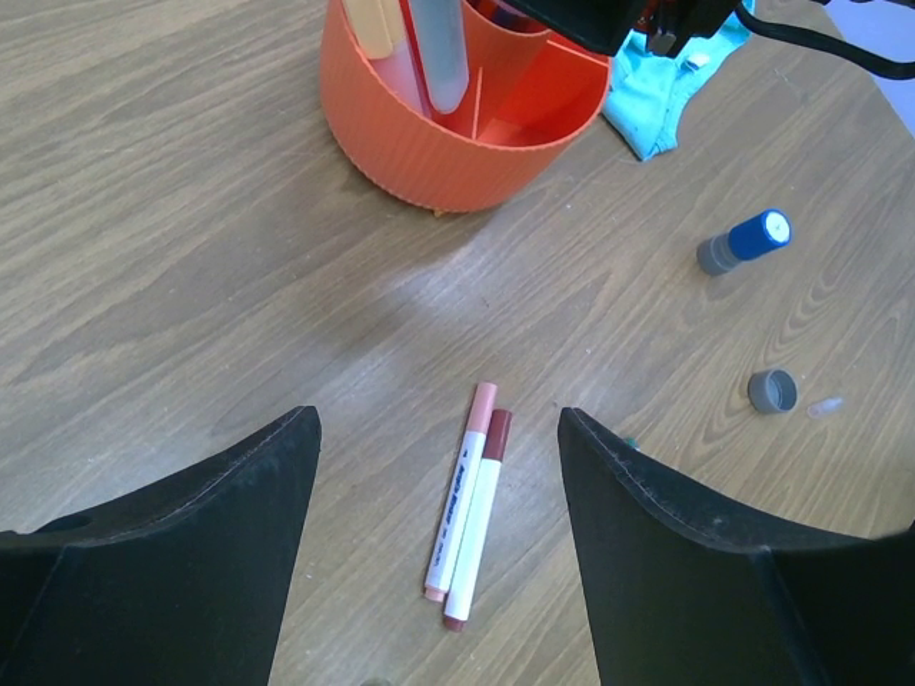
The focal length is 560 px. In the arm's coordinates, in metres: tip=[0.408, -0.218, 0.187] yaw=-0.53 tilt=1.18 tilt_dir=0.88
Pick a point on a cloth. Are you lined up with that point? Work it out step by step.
Cloth: pixel (652, 89)
Going straight down, the gripper lands at: (340, 465)
Offset right in the image ~ 0.222 m
Offset up in the image ~ 0.291 m
Image right, in the arm's axes = (cos(yaw), sin(yaw)) = (cos(-0.53), sin(-0.53)) = (0.863, -0.506)
Image up, in the arm's axes = (-sin(yaw), cos(yaw)) = (0.506, 0.863)
Move = offset right * image right + offset up * image up = 0.222 * (0.863, -0.506) + 0.291 * (0.506, 0.863) = (0.339, 0.139) m
Goal = tip + move = (0.408, -0.218) + (0.339, 0.139) = (0.747, -0.079) m
Length of the move = sqrt(0.339**2 + 0.139**2) = 0.366 m
Lined up (within 0.02 m)? 0.366 >= 0.02, so no
